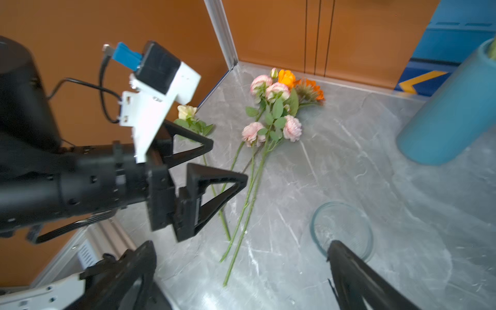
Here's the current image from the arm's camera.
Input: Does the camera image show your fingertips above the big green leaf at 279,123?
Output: No.
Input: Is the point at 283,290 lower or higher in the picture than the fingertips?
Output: Lower.
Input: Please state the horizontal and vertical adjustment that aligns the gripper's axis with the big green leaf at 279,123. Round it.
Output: Right by 4 inches and down by 3 inches.
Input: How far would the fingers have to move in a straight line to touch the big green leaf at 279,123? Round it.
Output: About 16 inches.
